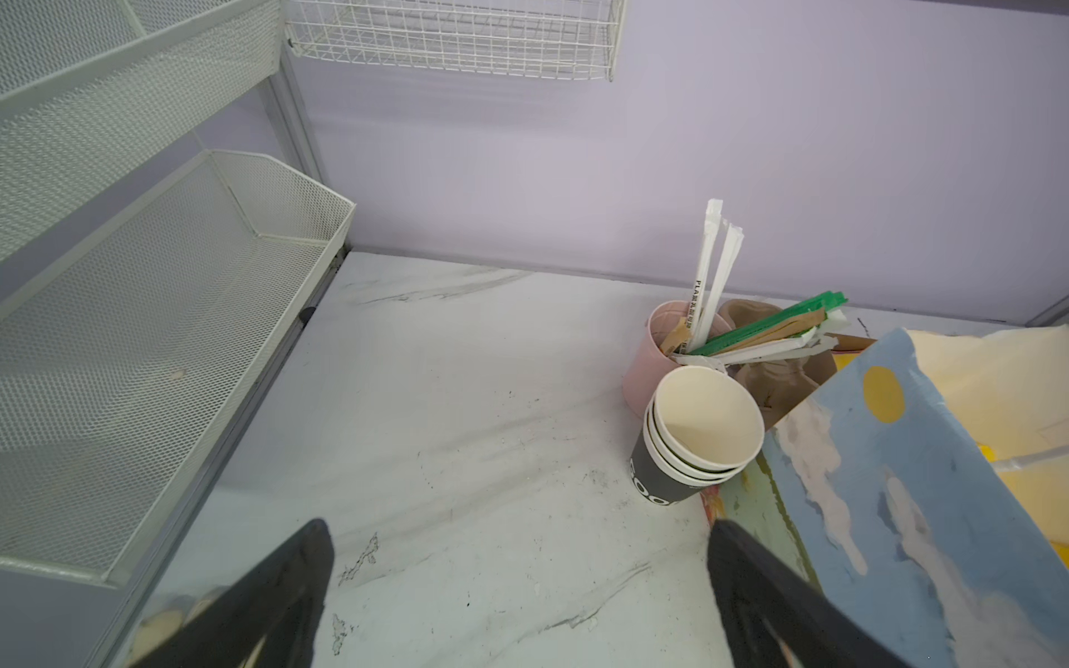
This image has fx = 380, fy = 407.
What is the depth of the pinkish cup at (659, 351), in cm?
43.6
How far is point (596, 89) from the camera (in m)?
0.453
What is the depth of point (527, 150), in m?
0.515
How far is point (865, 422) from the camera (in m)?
0.226
